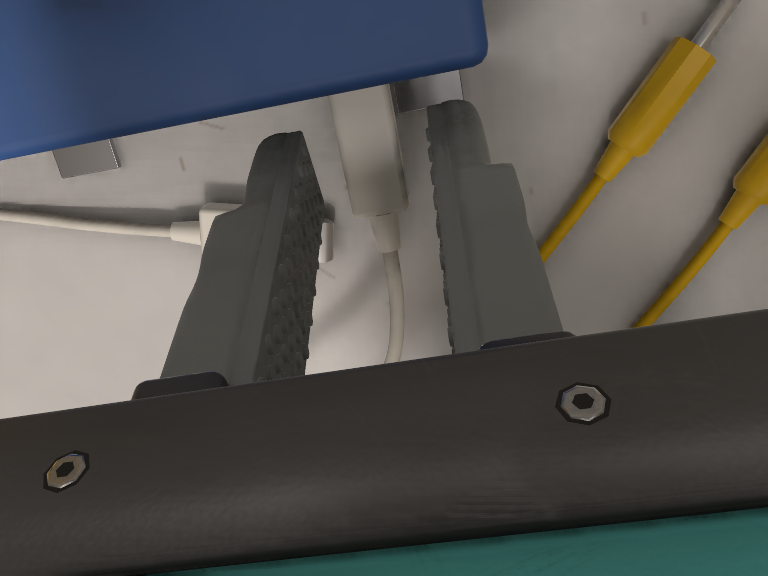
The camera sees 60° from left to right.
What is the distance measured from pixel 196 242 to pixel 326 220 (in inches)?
1.51

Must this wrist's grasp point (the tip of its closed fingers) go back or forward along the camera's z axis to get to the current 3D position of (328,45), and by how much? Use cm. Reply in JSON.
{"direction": "back", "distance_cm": 4.0}

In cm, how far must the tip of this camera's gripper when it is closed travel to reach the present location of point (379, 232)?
1.7

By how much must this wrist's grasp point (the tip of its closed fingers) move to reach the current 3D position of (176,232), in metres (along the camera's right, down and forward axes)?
(-0.057, 0.013, 0.042)

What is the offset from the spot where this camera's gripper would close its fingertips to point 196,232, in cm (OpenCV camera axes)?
(-5.1, 1.4, 4.2)

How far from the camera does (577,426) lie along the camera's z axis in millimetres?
58

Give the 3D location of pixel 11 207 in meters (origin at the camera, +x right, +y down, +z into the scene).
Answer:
(-0.112, -0.024, 0.201)

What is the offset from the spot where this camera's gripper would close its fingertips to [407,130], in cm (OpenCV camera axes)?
(0.9, -1.4, 3.5)

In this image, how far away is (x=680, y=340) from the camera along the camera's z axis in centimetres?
6.3

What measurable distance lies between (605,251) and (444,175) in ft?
0.303

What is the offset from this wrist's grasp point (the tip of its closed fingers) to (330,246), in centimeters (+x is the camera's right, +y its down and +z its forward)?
(-1.3, 1.7, 4.3)

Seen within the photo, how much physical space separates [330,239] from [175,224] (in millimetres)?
45

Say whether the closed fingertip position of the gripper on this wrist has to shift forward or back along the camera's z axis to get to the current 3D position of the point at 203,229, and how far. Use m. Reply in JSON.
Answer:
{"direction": "forward", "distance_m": 0.040}

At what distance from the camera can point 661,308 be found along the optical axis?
19.3 centimetres

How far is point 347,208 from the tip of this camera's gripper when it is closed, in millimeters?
45

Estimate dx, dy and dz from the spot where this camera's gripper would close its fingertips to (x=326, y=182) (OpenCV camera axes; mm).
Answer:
(-14, -1, 42)

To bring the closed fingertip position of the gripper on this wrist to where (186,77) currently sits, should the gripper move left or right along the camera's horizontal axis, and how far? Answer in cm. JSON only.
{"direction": "left", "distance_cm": 3.1}

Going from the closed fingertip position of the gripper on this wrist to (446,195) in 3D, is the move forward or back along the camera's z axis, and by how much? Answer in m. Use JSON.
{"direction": "back", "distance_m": 0.036}

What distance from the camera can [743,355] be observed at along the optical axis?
0.060 metres

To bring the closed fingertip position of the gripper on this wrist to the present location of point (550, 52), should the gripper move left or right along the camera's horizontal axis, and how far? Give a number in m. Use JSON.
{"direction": "right", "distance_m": 0.046}
